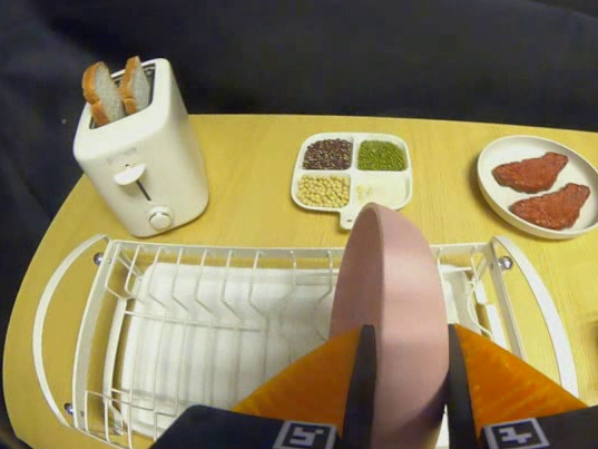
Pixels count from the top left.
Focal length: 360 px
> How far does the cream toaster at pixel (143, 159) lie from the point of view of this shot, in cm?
35.8 cm
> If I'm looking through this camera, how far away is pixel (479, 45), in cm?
47.8 cm
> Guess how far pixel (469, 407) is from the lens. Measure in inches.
3.2 in
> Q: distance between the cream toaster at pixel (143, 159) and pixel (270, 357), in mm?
256 mm
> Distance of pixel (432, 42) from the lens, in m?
0.488 m
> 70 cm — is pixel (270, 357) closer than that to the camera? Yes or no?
yes
